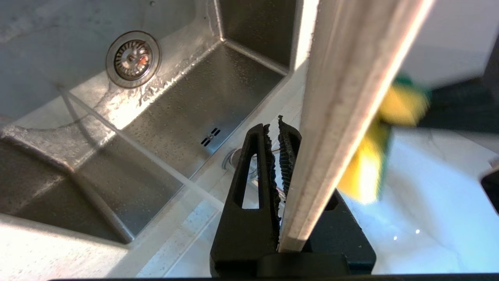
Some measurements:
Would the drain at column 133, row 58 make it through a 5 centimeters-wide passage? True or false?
false
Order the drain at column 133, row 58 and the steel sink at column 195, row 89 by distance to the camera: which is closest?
drain
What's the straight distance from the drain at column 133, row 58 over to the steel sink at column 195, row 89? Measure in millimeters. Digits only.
151
